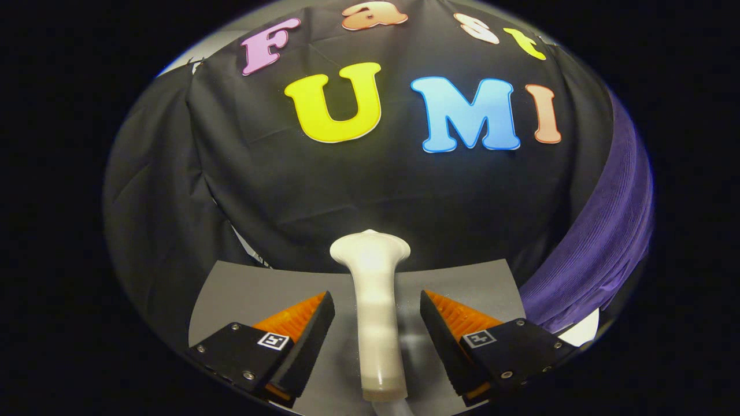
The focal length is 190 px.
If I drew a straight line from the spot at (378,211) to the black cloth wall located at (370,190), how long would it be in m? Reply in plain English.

Measured in 3D, the distance from the spot at (378,211) to the black cloth wall located at (370,190) is 0.095 m.

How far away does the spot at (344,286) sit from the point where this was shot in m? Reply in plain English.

The camera is separated from the spot at (344,286) by 0.213 m.

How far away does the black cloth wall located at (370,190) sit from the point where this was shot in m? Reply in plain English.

The camera is separated from the black cloth wall located at (370,190) by 0.622 m.

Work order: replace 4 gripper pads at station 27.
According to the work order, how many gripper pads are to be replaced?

The work order specifies that 4 gripper pads are to be replaced.

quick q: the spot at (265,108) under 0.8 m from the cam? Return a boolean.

True

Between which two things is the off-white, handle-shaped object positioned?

Between the two gripper jaws.

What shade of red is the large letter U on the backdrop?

The large letter U is not red; it is yellow.

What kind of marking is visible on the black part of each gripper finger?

Each bears a small square black-and-white printed marker.

